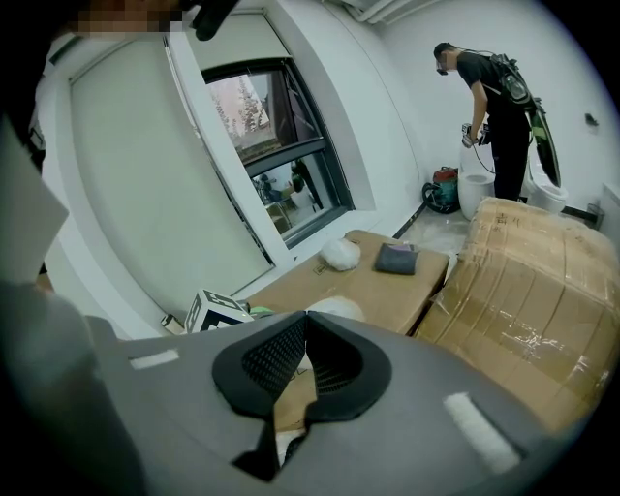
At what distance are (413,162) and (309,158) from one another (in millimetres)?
1132

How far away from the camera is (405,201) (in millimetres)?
1319

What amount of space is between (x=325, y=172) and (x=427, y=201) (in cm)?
134.1

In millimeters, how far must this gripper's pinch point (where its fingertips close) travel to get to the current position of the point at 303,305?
390

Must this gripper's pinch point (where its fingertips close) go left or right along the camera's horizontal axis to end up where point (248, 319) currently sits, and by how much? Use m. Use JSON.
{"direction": "left", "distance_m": 0.073}

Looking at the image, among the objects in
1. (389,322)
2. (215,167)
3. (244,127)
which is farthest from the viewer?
(244,127)

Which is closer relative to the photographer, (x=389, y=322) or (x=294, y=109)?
(x=389, y=322)

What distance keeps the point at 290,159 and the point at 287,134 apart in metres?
0.395

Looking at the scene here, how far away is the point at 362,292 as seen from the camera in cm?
41.4

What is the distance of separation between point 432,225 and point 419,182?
560mm

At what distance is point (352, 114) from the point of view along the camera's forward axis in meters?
0.792

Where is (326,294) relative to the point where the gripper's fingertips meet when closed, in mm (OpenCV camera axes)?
(66, 113, 361)

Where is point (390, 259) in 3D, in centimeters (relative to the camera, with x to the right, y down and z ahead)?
(26.3, 5.0, 43.6)

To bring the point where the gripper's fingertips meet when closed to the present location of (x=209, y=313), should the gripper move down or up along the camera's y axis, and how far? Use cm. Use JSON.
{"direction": "down", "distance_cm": 3.1}

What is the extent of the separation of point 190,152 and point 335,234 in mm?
1040

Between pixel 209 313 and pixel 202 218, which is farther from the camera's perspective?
pixel 202 218

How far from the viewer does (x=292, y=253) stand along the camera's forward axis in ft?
3.479

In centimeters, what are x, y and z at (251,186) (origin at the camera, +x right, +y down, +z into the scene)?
(-26.4, -26.2, 62.2)

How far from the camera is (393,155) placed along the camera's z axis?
108.6cm

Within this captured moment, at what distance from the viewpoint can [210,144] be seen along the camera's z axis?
1.606 ft

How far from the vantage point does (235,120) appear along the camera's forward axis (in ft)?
2.803

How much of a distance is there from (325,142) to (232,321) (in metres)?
1.285

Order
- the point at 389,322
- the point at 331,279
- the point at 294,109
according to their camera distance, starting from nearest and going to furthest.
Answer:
1. the point at 389,322
2. the point at 331,279
3. the point at 294,109

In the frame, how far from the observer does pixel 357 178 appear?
104.8 centimetres

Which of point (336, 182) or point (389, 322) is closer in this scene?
point (389, 322)

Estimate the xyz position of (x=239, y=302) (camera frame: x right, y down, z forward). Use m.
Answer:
(-0.115, 0.098, 0.222)

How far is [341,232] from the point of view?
1044 millimetres
